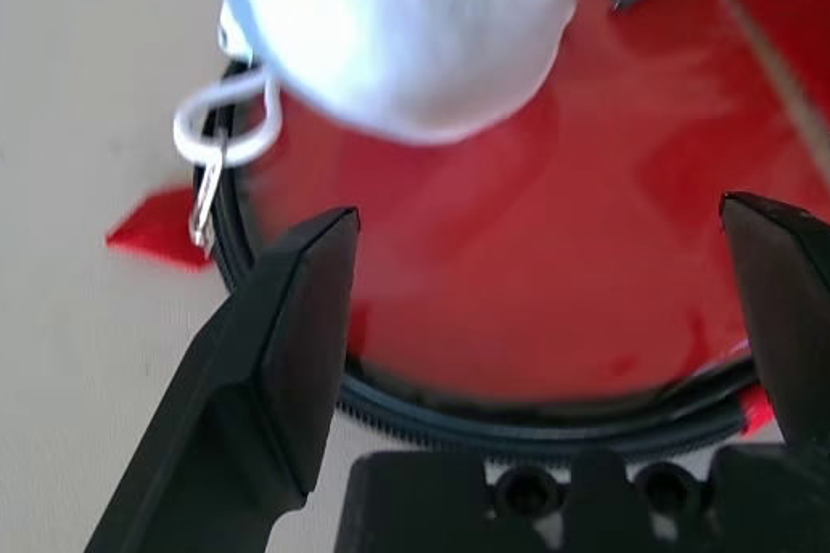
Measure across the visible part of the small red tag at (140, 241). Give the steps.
Real span: about 2.0 cm
Edges: (113, 249), (187, 228)
Apparent span = sqrt((187 - 113)^2 + (249 - 228)^2) = 77 px
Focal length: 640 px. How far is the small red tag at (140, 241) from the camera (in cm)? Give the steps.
Depth = focal length * real span / apparent span = 640 * 2.0 / 77 = 16.6 cm
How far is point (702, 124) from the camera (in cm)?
18.0
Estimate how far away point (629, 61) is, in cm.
18.9
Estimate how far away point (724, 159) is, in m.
0.17
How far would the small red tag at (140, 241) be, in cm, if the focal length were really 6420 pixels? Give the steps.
Depth = focal length * real span / apparent span = 6420 * 2.0 / 77 = 166.8 cm
